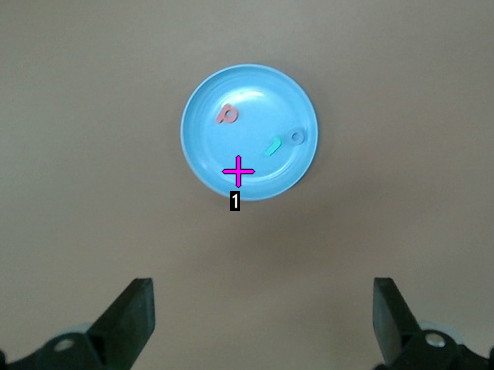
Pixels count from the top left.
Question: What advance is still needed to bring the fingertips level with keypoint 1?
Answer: 15.7 inches

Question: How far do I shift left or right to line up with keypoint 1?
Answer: Left by 2.6 inches

